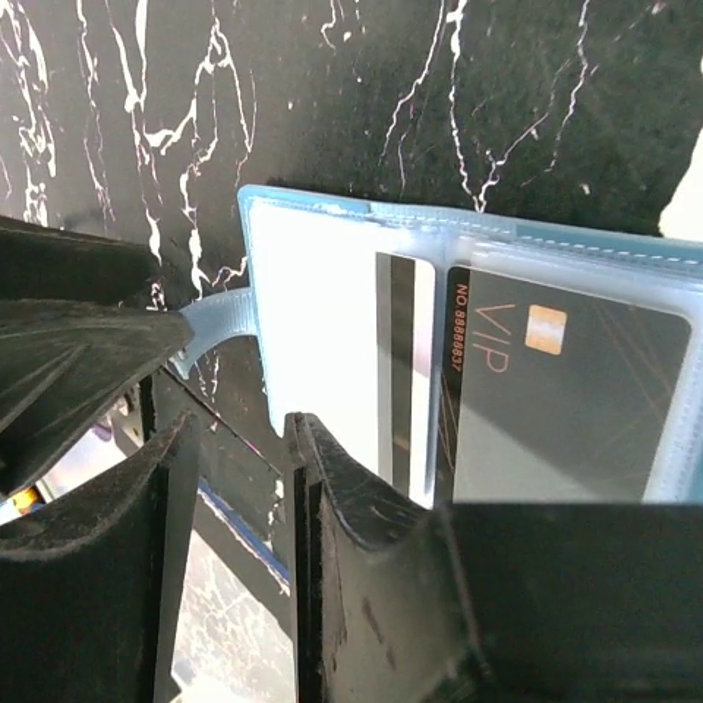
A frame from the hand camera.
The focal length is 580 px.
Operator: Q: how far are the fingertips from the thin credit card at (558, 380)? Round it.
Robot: approx 8 centimetres
